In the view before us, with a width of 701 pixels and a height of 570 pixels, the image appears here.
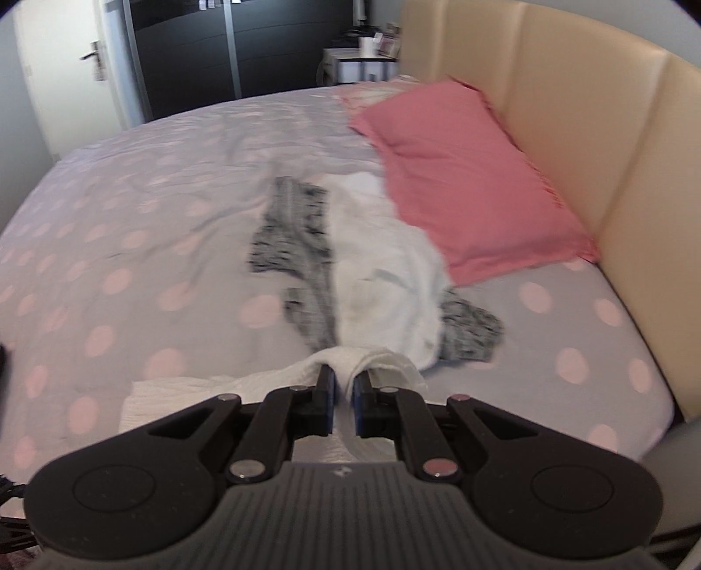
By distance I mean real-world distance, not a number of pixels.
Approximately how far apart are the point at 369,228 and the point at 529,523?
481 millimetres

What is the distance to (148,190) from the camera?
82.8 cm

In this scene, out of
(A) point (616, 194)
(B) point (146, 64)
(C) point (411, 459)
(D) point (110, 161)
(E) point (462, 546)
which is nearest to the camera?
(E) point (462, 546)

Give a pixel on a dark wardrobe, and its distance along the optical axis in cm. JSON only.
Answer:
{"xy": [189, 48], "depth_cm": 168.7}

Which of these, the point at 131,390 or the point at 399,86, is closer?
the point at 131,390

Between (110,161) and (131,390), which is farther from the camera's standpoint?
(110,161)

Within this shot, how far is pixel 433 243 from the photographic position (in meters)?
0.617

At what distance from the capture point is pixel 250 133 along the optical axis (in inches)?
40.96

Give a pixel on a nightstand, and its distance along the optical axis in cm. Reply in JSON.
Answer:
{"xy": [359, 62], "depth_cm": 144.8}

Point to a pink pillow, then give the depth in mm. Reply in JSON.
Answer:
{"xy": [473, 176], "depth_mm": 635}

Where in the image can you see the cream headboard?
(614, 145)

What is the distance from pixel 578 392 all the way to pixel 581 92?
640 mm

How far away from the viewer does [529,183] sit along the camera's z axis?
0.607m

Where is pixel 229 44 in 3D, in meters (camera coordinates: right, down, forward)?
(-0.835, -1.808, 1.749)

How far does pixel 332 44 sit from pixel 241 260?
1.961 m

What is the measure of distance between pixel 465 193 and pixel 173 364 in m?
0.630

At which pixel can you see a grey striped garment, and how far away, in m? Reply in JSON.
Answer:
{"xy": [294, 233], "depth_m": 0.544}

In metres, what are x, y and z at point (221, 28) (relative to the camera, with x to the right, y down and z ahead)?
(-0.884, -1.897, 1.635)

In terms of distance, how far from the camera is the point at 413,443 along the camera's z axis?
0.216ft

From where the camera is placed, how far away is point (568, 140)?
590 mm

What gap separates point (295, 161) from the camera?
870 mm

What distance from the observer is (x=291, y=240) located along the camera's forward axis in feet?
1.827
